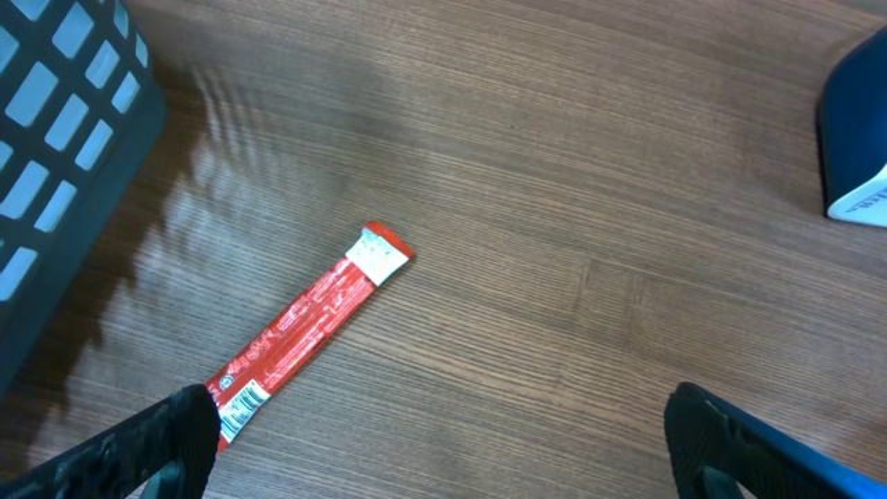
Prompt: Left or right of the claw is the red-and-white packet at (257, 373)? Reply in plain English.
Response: To line up with the red-and-white packet, the gripper must shift left.

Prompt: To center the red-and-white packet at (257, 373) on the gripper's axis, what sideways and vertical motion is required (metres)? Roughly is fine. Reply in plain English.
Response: The sideways and vertical offset from the gripper's axis to the red-and-white packet at (257, 373) is 0.10 m to the left and 0.10 m down.

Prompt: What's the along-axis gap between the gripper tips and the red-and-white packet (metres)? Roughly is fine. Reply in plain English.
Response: Along the tool axis, the red-and-white packet sits beyond the tool tip by 0.12 m.

